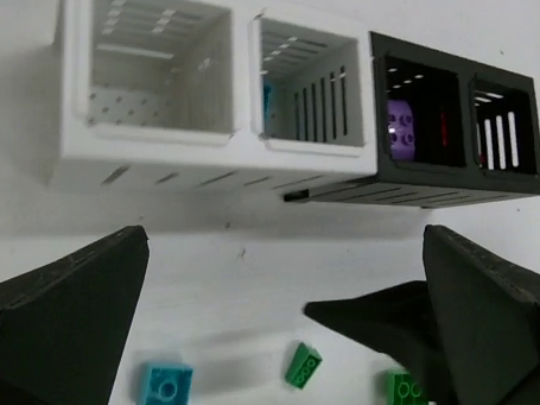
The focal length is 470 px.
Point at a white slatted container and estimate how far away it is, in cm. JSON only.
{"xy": [171, 54], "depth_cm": 32.3}
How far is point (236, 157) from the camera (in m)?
0.256
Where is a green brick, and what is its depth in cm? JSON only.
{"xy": [305, 361], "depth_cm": 39.0}
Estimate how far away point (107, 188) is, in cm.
32.4
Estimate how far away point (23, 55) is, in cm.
32.4
